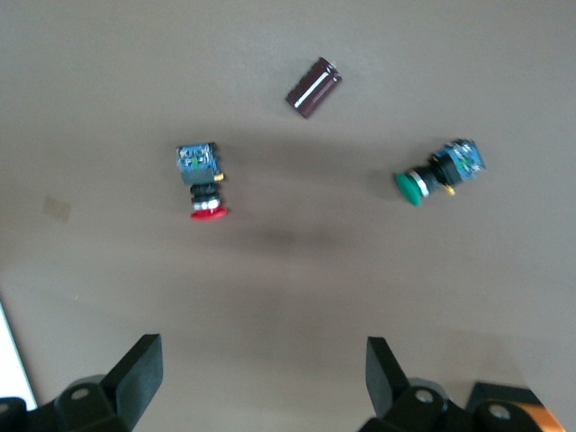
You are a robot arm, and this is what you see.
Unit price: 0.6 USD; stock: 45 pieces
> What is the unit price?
0.6 USD
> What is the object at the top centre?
Cylinder
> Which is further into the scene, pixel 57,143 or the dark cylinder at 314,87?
My answer is pixel 57,143.
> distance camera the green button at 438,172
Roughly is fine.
0.35 meters, roughly.
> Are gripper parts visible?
Yes, along the bottom edge.
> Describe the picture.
Two push buttons with blue backs, one red and one green, and a dark shiny cylinder lie on a plain grey-beige surface, with black gripper fingers at the bottom.
